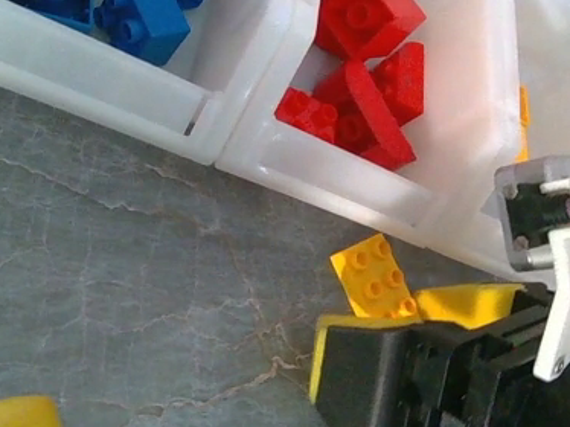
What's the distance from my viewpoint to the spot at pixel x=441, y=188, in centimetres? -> 29 centimetres.
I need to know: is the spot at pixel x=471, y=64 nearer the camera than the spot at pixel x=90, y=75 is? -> No.
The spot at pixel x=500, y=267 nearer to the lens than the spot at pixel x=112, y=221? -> No.
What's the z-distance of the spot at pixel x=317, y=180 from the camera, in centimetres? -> 26 centimetres.
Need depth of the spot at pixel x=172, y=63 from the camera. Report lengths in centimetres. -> 29 centimetres.
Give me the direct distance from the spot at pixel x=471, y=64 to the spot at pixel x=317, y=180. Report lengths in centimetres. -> 11 centimetres.
